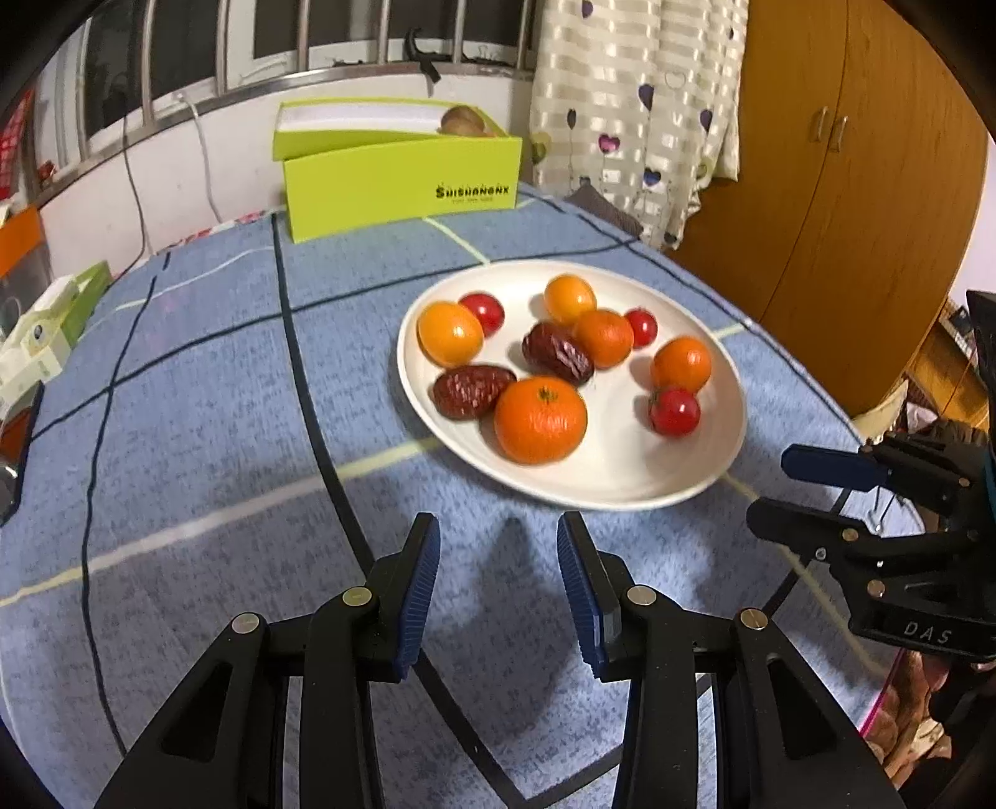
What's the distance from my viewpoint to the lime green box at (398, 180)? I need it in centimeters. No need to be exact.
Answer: around 34 centimeters
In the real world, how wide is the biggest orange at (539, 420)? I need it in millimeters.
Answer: around 40 millimeters
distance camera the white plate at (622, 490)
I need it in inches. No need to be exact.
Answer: around 6 inches
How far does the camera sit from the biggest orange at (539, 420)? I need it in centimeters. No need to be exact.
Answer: around 15 centimeters
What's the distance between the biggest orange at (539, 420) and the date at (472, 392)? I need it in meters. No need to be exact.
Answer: around 0.04 meters
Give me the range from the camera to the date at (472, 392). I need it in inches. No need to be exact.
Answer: around 7 inches
